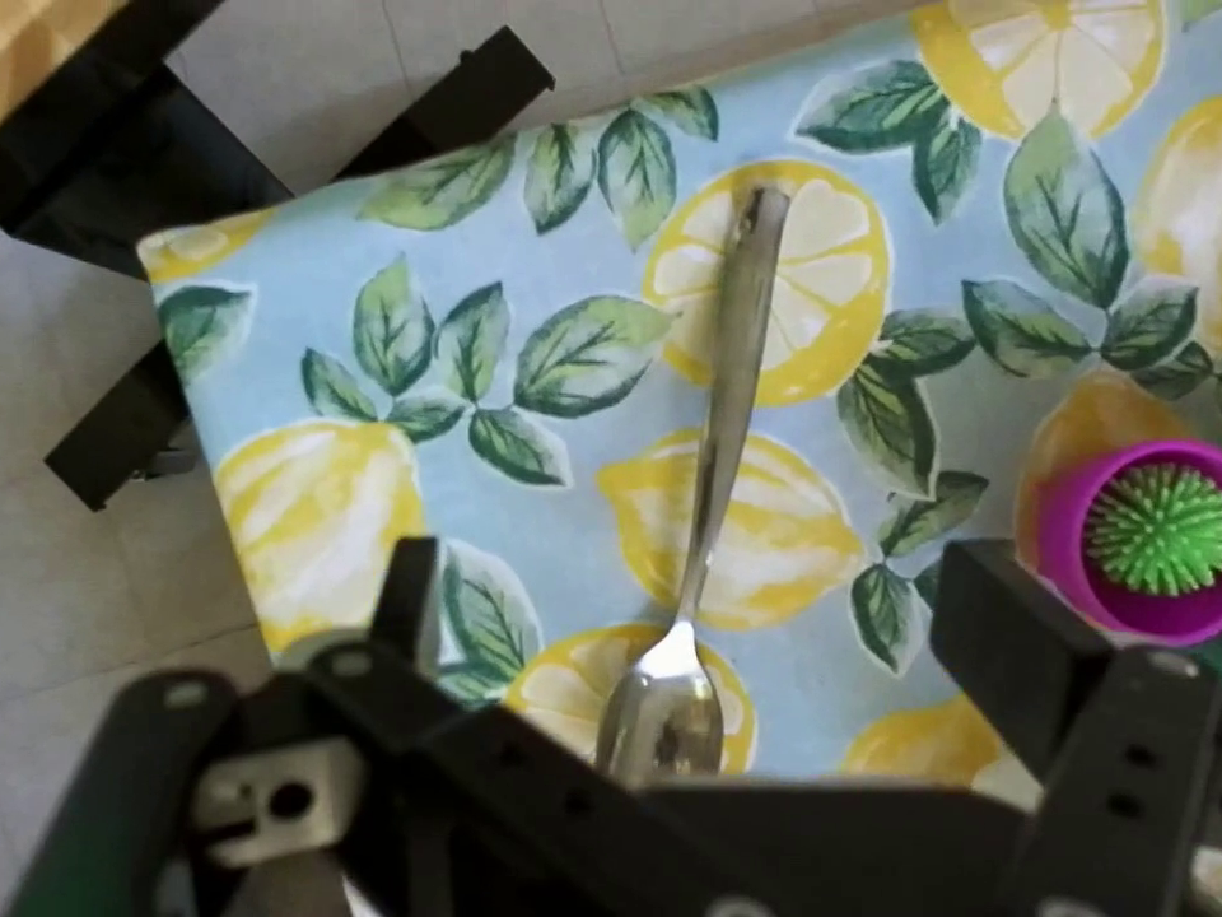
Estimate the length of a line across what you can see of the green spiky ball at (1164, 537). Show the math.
True size: about 3.8 cm
Edge pixels: (1164, 465), (1164, 595)
Apparent size = 595 - 465 = 130 px
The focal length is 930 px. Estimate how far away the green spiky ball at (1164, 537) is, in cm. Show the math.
Depth = focal length * true size / apparent size = 930 * 3.8 / 130 = 27.2 cm
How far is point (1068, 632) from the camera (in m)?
0.127
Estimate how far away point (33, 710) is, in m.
1.047
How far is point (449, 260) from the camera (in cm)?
28.9
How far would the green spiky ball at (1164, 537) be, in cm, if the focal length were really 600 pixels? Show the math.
Depth = focal length * true size / apparent size = 600 * 3.8 / 130 = 17.5 cm
